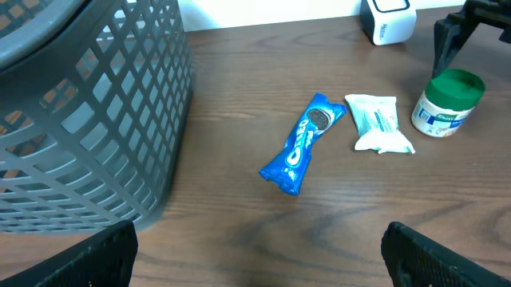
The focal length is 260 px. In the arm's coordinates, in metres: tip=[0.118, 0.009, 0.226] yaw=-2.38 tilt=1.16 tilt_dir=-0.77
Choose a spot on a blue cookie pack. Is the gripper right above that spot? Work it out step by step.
Blue cookie pack: at (303, 143)
Going straight down, the gripper lands: below the picture
Gap right in the picture: about 0.049 m
Gap up in the picture: about 0.210 m
Picture right, in the arm's axes = (cos(yaw), sin(yaw)) = (cos(-2.38), sin(-2.38)) = (-0.724, -0.690)
Picture up, in the arm's axes = (-sin(yaw), cos(yaw)) = (0.690, -0.724)
Move = gap right * picture right + gap up * picture up = 0.049 * (-0.724, -0.690) + 0.210 * (0.690, -0.724) = (0.109, -0.186) m
Target = tip + move = (0.118, 0.009) + (0.109, -0.186) = (0.227, -0.177) m
Distance to move = sqrt(0.109^2 + (-0.186)^2) = 0.216 m
Lined up (within 0.02 m)? 0.216 >= 0.02, so no
